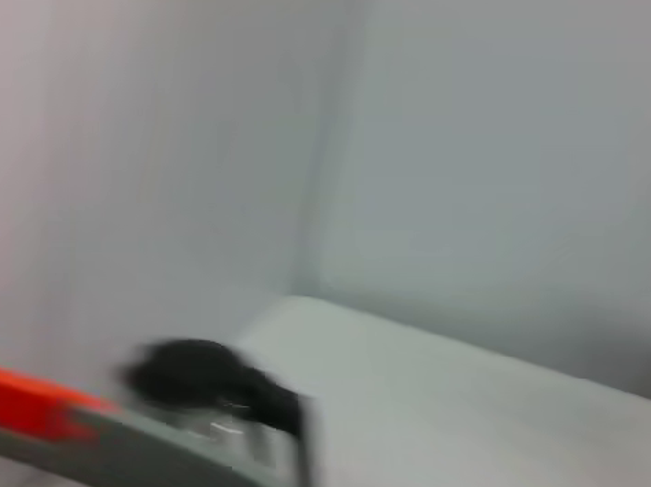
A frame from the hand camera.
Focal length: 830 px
Measured from the camera, the surface at <194, 447> is 32.6 centimetres away.
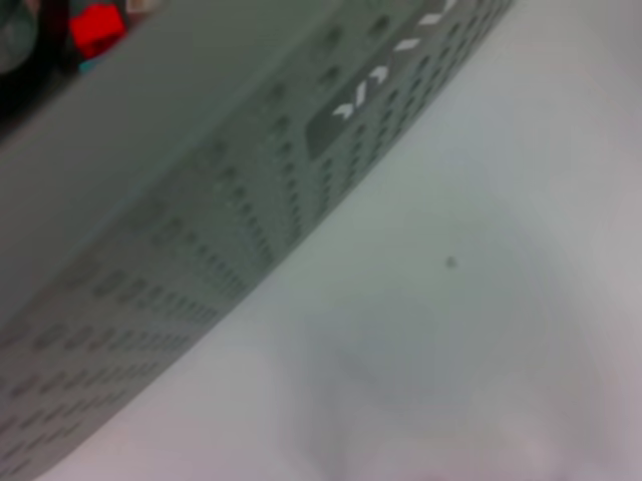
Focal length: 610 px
Measured from the camera, the surface at <460, 417> is 19.5 centimetres away.
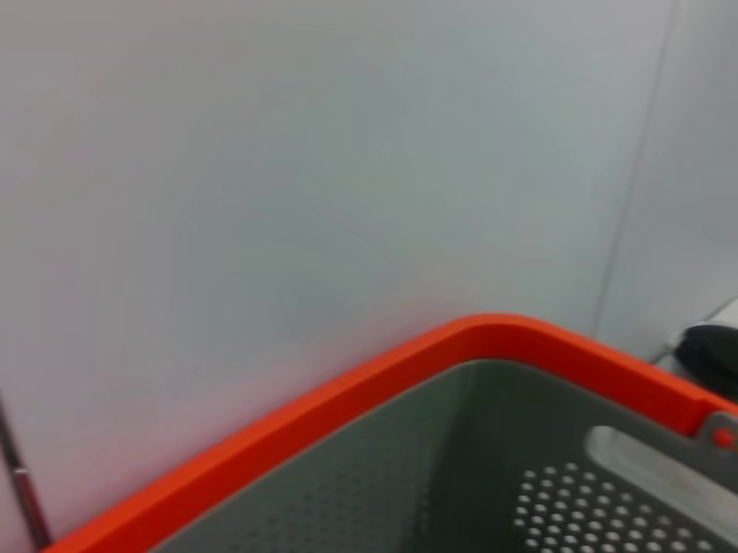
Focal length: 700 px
Measured from the camera, the surface at <514, 259> is 39.8 centimetres away.
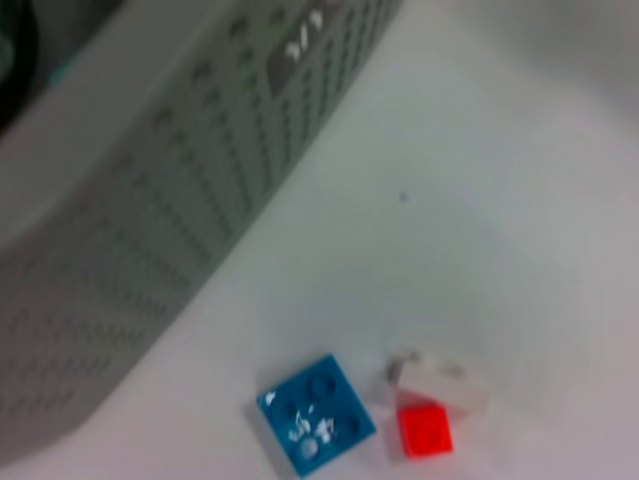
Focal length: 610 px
Measured from the camera, the surface at <278, 146> is 17.3 centimetres away.
